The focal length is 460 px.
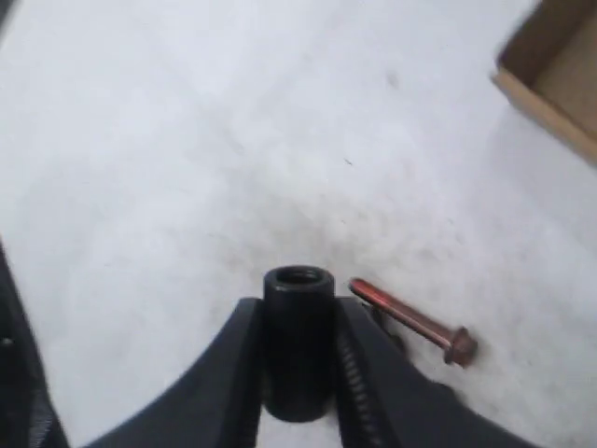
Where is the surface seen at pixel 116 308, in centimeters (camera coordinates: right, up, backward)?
(-16.7, -9.7, -42.1)

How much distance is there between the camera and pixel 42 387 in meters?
0.46

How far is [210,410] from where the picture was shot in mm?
68

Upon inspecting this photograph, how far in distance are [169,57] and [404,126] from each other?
0.25 m

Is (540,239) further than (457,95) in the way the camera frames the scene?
No

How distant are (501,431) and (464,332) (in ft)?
0.65

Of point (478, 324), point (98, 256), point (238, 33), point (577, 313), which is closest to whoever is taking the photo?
point (577, 313)

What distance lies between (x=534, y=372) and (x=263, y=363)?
189 mm

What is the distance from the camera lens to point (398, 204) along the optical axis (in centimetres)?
28.7

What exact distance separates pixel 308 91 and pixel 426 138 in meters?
0.10

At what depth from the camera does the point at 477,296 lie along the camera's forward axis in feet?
0.84

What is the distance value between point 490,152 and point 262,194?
0.16 meters

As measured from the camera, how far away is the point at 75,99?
514 millimetres

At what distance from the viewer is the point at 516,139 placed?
255 mm

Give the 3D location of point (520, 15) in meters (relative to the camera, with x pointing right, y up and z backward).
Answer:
(0.125, 0.105, -0.260)

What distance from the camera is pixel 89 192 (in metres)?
0.47

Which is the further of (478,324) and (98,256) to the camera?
(98,256)

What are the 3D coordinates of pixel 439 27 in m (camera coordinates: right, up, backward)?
(0.088, 0.109, -0.286)

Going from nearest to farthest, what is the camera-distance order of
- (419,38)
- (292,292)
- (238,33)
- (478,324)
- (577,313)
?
(292,292)
(577,313)
(478,324)
(419,38)
(238,33)

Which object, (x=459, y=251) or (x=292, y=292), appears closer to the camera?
(x=292, y=292)

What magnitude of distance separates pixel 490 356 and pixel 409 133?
0.451 feet

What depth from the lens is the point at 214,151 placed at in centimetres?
38.2

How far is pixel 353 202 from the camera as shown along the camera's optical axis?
305 mm
